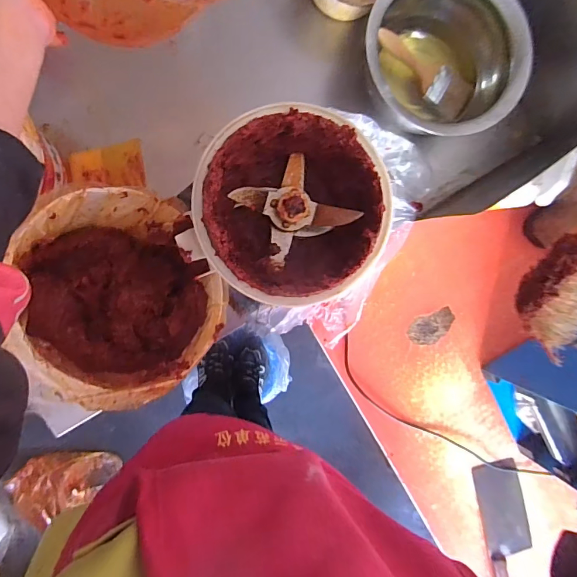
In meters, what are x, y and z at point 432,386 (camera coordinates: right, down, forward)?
(0.285, 0.192, 0.851)

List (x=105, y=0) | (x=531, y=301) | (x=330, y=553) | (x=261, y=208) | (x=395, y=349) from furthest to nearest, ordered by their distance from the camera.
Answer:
1. (x=395, y=349)
2. (x=261, y=208)
3. (x=105, y=0)
4. (x=531, y=301)
5. (x=330, y=553)

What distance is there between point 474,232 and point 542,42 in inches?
13.27

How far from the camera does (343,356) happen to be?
2.667ft

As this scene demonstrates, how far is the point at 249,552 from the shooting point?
213mm

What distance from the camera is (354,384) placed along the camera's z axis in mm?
822

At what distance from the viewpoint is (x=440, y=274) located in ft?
2.781

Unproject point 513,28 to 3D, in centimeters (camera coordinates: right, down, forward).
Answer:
(33.4, -38.8, 60.0)

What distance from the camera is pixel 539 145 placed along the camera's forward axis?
0.732m

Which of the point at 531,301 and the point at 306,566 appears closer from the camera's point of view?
the point at 306,566

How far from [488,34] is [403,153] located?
215mm

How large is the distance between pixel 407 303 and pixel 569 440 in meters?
0.374

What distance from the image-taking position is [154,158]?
0.715 m

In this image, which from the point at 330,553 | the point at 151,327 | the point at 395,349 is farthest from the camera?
the point at 395,349

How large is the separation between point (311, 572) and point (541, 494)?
99.2 centimetres

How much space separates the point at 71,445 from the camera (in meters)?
1.502

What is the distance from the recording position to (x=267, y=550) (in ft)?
0.701

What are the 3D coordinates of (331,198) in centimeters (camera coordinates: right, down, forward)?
(5.3, -11.5, 51.2)

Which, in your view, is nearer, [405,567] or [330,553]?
[330,553]

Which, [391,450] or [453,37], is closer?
[453,37]

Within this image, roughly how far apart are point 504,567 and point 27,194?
1.116 metres

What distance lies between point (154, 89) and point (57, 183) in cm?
23.6

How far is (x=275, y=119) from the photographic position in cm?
42.4
